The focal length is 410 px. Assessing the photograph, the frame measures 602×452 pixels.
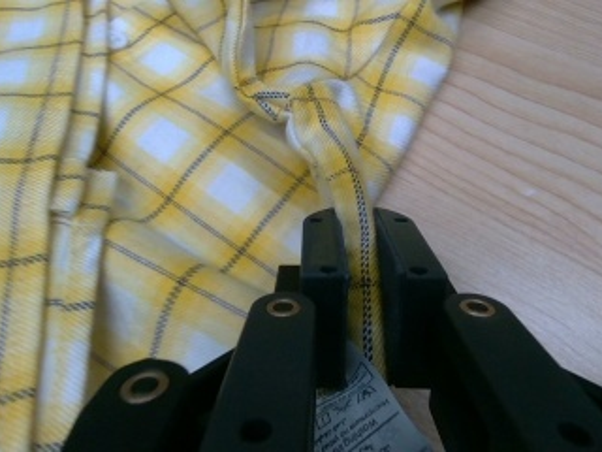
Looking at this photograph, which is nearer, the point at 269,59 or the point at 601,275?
the point at 601,275

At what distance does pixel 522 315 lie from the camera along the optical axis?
0.369 feet

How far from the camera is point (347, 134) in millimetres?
114

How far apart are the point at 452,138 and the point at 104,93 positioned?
0.116 metres

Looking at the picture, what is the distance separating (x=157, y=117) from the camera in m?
0.127

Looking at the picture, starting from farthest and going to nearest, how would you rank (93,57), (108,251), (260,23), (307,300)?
(260,23)
(93,57)
(108,251)
(307,300)

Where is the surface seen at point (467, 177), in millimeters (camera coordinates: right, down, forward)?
(55, -16, 133)

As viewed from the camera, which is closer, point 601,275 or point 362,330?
point 362,330

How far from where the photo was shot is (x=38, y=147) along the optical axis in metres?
0.099

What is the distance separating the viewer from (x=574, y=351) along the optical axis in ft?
0.353

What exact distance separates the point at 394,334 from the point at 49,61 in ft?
0.436

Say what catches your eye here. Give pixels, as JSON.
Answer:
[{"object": "small white label", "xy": [358, 415]}]

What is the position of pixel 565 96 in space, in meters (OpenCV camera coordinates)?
(0.098, -0.048, 0.148)

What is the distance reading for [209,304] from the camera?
0.298 feet

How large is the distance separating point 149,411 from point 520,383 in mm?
49

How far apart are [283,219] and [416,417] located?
5.6 centimetres

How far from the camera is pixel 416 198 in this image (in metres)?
0.130

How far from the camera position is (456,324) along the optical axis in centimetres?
6.5
